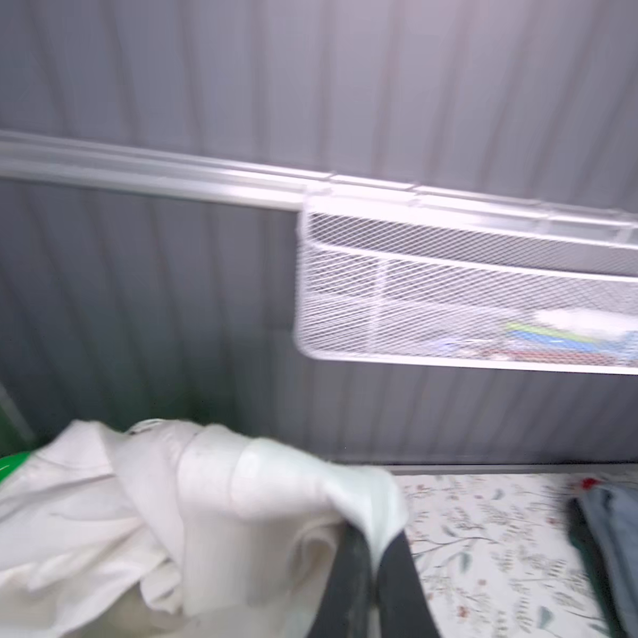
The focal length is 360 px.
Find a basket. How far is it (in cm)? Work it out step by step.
Position in the image: (546, 286)
Endpoints: (507, 368), (516, 206)
Span in the image = √((516 − 507)² + (368 − 206)²) = 162 px
Real span ≈ 16.3 cm
Depth = focal length × real span / span in the image = 360 × 16.3 / 162 = 36.2 cm
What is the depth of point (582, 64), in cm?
32.5
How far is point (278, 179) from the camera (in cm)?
34.8
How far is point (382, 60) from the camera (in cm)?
31.1
